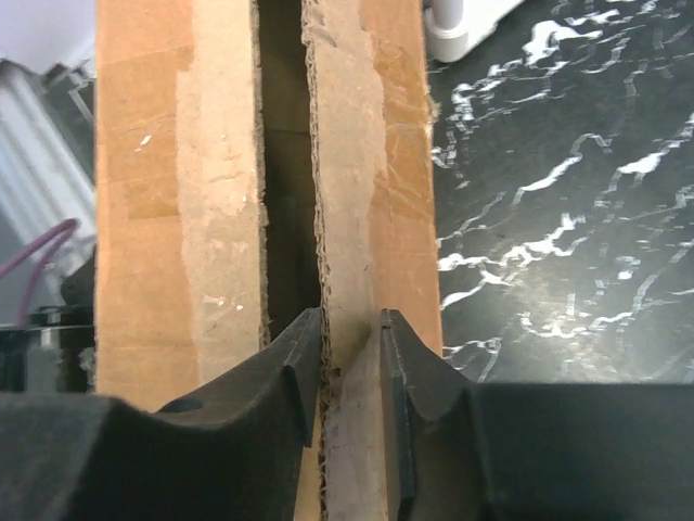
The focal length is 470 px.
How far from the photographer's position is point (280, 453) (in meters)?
0.087

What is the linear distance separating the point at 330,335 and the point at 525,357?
259 mm

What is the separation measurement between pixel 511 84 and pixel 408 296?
0.274 meters

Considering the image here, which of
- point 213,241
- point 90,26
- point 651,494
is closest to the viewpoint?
point 651,494

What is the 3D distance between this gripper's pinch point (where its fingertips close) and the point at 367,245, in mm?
26

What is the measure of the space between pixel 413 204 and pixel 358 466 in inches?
3.76

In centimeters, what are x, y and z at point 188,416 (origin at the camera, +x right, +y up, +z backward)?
(-2.3, -2.2, -6.8)

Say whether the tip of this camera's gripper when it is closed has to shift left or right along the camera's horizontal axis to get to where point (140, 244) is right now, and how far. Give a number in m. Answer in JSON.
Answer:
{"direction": "left", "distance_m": 0.075}

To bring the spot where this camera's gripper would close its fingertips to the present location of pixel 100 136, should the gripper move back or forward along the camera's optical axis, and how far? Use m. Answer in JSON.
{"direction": "forward", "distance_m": 0.032}

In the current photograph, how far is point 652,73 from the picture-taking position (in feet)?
1.134

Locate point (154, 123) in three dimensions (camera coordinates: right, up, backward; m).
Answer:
(-0.069, 0.049, -0.172)

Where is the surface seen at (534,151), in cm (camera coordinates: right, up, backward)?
(14.8, 8.6, -36.3)

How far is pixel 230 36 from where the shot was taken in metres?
0.162

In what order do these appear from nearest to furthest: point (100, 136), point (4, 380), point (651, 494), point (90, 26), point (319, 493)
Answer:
point (651, 494)
point (319, 493)
point (100, 136)
point (4, 380)
point (90, 26)

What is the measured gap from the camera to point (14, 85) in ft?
1.594

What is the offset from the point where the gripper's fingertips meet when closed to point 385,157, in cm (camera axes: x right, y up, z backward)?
(1.3, 5.6, -2.1)

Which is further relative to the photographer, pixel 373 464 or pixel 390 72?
pixel 390 72

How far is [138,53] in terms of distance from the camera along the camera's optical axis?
0.577 feet

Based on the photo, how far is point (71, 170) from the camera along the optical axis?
46.2 centimetres

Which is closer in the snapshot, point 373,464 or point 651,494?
point 651,494

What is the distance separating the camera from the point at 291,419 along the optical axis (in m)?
0.099

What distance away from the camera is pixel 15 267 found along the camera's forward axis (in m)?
0.472

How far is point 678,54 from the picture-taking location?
13.47 inches

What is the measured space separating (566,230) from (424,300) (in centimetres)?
22.3

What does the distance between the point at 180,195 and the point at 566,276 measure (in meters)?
0.293

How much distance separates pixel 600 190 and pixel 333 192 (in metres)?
0.282

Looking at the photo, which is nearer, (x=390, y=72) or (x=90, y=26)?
(x=390, y=72)
